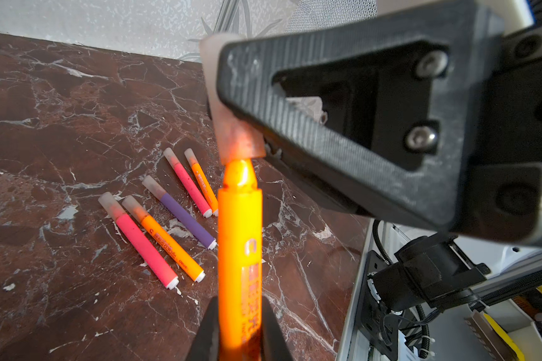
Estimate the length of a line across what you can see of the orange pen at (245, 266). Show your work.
Actual span ≈ 1.4 cm
Endpoints: (218, 266), (261, 266)
Span in pixels = 261 − 218 = 43 px
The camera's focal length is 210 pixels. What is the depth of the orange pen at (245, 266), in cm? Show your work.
Depth = focal length × actual span ÷ span in pixels = 210 × 1.4 ÷ 43 = 6.8 cm
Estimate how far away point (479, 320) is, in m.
0.46
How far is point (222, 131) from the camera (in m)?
0.07
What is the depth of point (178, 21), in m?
0.62
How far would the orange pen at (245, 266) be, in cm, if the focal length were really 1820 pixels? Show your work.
Depth = focal length × actual span ÷ span in pixels = 1820 × 1.4 ÷ 43 = 59.3 cm
